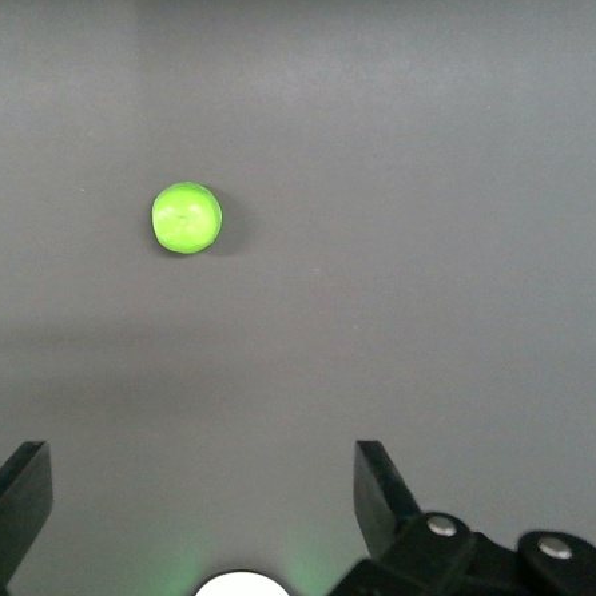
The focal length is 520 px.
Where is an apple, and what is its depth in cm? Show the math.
Position in the image: (189, 215)
Edges: (187, 182), (187, 254)
Size in pixels = 254 - 182 = 72 px
Real size ≈ 7.7 cm
Distance = focal length * real size / size in pixels = 520 * 7.7 / 72 = 55.6 cm
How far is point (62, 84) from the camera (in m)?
0.58
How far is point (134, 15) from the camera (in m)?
0.56
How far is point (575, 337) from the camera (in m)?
0.63
